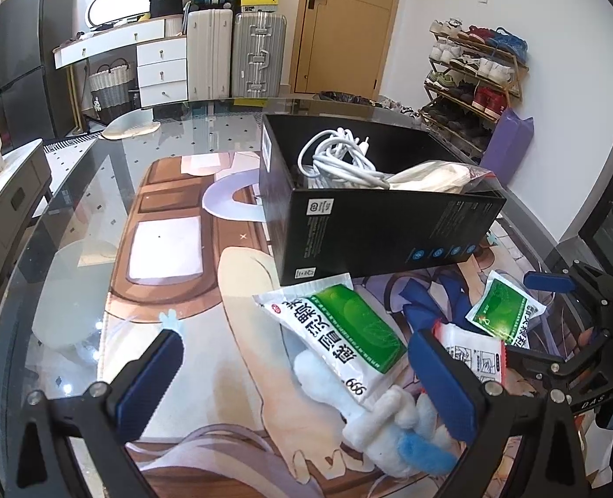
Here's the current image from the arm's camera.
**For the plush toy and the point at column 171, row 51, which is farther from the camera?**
point at column 171, row 51

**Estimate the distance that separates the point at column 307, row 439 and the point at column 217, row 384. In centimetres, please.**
5.5

